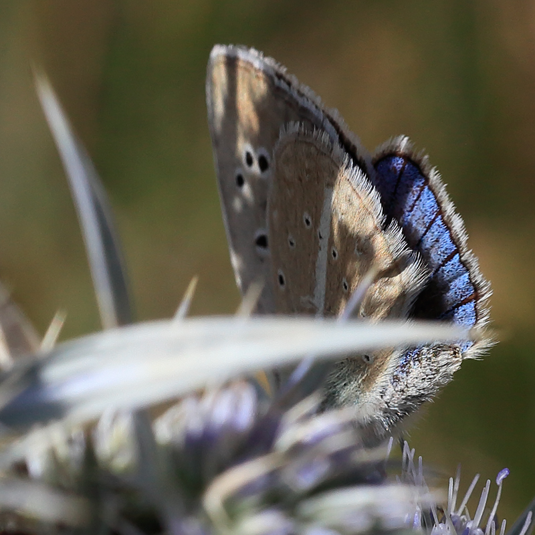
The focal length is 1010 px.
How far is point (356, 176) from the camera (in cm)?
4.1
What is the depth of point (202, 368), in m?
0.03
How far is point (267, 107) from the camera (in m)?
0.04
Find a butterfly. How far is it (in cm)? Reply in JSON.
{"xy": [340, 230], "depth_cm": 4.2}
